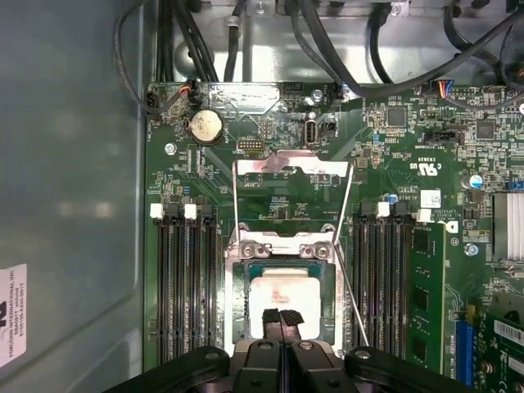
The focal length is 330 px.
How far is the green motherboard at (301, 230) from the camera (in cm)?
21.2
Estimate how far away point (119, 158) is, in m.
0.179
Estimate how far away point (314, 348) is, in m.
0.114
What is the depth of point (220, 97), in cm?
21.1
